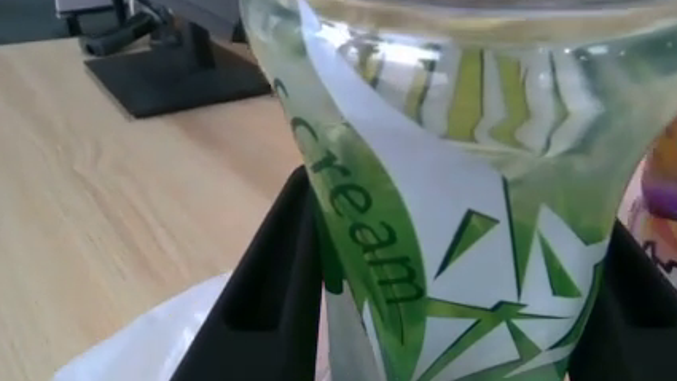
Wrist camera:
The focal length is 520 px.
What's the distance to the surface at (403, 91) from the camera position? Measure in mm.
65 mm.

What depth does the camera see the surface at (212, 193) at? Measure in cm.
46.4 cm.

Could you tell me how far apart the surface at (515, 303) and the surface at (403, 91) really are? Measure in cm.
3.8 cm.

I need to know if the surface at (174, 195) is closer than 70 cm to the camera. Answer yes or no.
Yes.

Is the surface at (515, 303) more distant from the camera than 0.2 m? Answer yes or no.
No.

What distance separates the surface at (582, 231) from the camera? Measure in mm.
74 mm.

